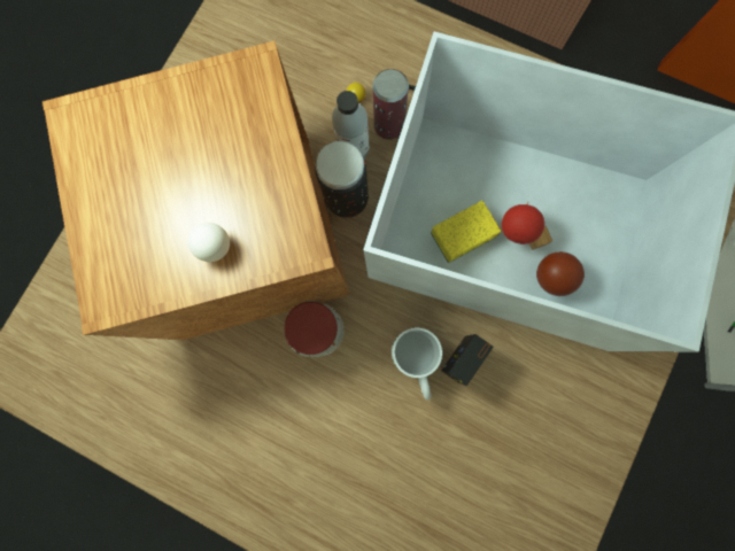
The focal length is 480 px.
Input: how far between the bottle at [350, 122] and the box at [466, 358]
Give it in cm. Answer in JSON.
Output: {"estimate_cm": 38}
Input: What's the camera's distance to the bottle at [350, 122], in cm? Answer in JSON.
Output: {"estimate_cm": 70}
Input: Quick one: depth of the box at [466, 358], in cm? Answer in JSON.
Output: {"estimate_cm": 68}
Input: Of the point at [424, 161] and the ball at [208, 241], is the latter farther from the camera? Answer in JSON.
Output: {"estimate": false}
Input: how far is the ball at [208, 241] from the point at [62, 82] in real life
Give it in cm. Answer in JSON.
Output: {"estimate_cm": 184}
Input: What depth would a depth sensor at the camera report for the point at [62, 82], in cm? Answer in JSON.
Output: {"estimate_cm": 186}
